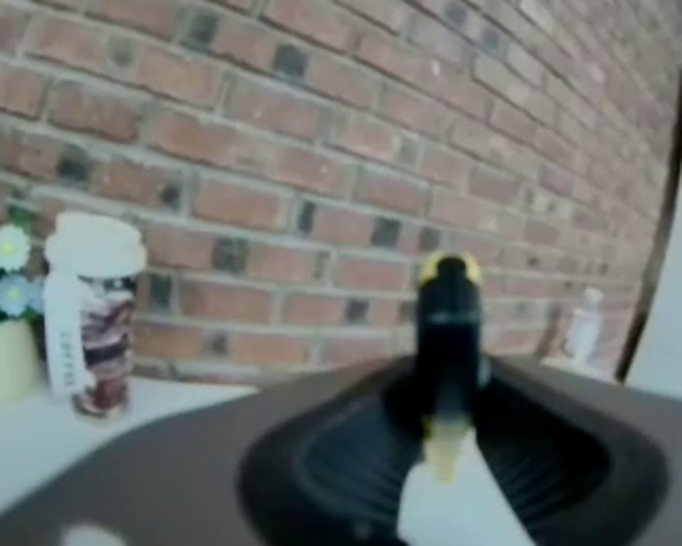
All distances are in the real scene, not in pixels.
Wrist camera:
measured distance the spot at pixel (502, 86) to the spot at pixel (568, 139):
22.7 cm
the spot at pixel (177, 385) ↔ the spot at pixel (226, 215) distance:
21.5 cm
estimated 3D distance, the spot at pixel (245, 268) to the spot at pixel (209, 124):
16.8 cm
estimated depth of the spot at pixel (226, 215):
37.0 cm
